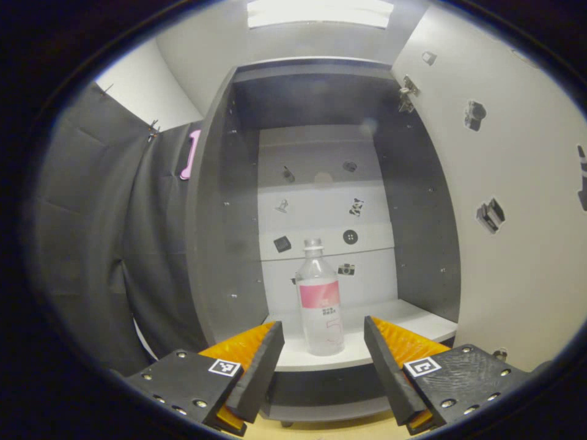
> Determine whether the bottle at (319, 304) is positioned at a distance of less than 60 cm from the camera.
yes
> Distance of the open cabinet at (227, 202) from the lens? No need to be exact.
34 cm
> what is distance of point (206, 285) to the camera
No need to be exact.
22 cm
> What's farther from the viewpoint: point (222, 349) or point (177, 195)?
point (177, 195)
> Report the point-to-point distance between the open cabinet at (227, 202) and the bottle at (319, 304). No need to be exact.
25 cm
